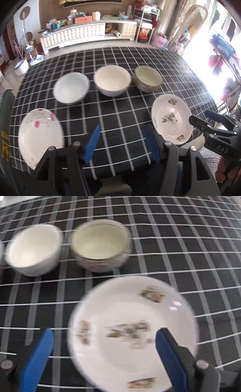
est. distance the bowls located at (34, 253) to the bird-patterned plate located at (131, 335) (millimeters): 251
camera-to-bird-patterned plate located at (131, 335) distance (millimeters): 255
point (75, 355) camera range (millimeters): 214
point (229, 369) compared to the bowls located at (34, 253), nearer: point (229, 369)
